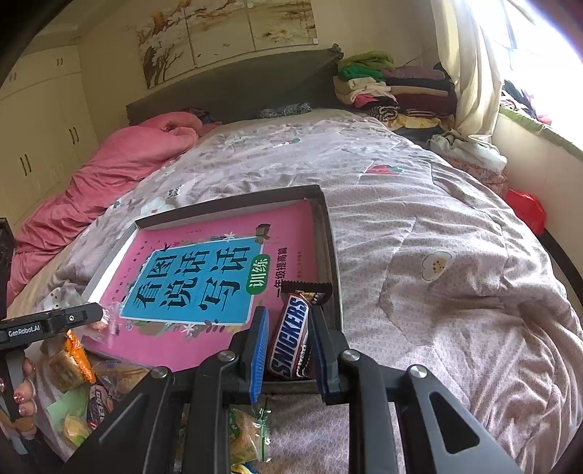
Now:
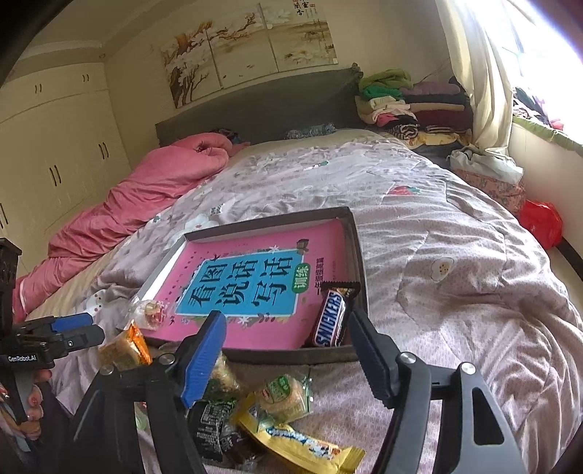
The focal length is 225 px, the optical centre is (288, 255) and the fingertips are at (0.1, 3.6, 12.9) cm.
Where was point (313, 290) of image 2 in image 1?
[272, 290]
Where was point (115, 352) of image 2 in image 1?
[59, 366]
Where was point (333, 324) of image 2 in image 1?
[294, 344]
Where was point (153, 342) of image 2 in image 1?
[98, 354]
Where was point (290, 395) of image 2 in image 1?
[240, 437]
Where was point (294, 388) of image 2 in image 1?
[244, 429]
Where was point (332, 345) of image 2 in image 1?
[292, 374]
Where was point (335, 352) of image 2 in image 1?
[297, 387]
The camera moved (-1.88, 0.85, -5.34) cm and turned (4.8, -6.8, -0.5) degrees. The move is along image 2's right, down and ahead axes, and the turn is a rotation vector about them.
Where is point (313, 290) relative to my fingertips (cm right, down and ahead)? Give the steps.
In image 1: (272, 290)
Lens distortion: small
Without the rotation = (272, 290) rotated by (-4.8, 6.8, 0.5) degrees = (298, 310)
Parallax in y = 310 − 290 = 20 px
Pixels from centre = 310 − 255 = 55 px
Depth = (focal length × move down − pixels from centre × move ahead) ÷ parallax = (225 × 0.85 − 55 × (-5.34)) ÷ 20 = (191.25 − (-293.7)) ÷ 20 = 484.95 ÷ 20 = 24.2 cm
Right of the camera = (x − centre x) × depth ÷ focal length = (313 − 288) × 24.2 ÷ 225 = 2.7 cm
Down from the camera = (y − centre y) × depth ÷ focal length = (290 − 255) × 24.2 ÷ 225 = 3.8 cm
Offset = (right, down, depth) − fingertips = (2.7, 3.8, 24.2) − (0.1, 3.6, 12.9) = (2.6, 0.2, 11.3) cm
Would closing now pinch that exact spot? no
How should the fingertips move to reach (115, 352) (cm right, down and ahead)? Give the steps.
In image 1: (59, 366)
Lens distortion: too large to triangulate
Estimated depth ≈ 17.9 cm
Right of the camera ≈ -19.6 cm
Down from the camera ≈ 11.0 cm
Offset = (right, down, depth) − fingertips = (-19.6, 11.0, 17.9) − (0.1, 3.6, 12.9) = (-19.7, 7.4, 5.0) cm
Would closing now pinch that exact spot? no
